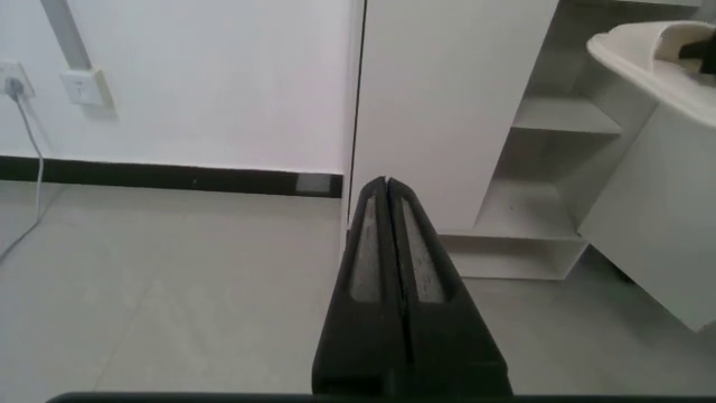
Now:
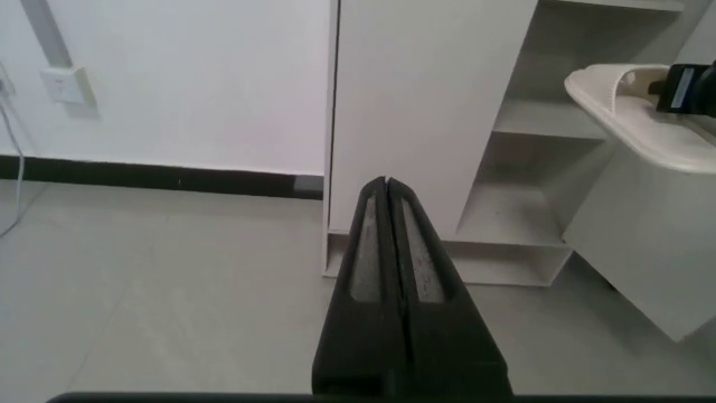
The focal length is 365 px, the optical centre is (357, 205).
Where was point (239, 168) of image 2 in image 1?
[254, 167]
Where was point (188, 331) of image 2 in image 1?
[210, 328]
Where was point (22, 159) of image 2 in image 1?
[42, 161]
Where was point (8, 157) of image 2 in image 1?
[28, 159]
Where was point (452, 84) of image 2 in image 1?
[472, 81]
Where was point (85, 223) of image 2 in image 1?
[104, 223]
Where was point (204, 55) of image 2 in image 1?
[220, 55]
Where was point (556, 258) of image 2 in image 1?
[571, 251]
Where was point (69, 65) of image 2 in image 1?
[89, 67]
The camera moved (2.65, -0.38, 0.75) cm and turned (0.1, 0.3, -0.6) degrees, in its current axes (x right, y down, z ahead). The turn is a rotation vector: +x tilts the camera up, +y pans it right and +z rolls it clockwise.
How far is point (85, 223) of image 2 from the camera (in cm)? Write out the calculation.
Match in image 1: (104, 223)
Lens distortion: small
Corrected for the turn = (104, 223) rotated by (-0.1, -0.3, 0.6) degrees = (101, 221)
Shift in x = 101 - 85 = 16 px
Pixels from centre = 101 - 357 = -256 px
Depth = (focal length * move right - pixels from centre * move ahead) / shift = (365 * 2.65 - (-256) * 0.75) / 16 = (967.25 - (-192)) / 16 = 1159.25 / 16 = 72.5 cm
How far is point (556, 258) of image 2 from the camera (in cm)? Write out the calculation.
Match in image 1: (571, 251)
Lens distortion: small
Corrected for the turn = (571, 251) rotated by (-0.1, -0.3, 0.6) degrees = (568, 254)
Shift in x = 568 - 556 = 12 px
Pixels from centre = 568 - 357 = 211 px
Depth = (focal length * move right - pixels from centre * move ahead) / shift = (365 * 2.65 - 211 * 0.75) / 12 = (967.25 - 158.25) / 12 = 809 / 12 = 67.4 cm
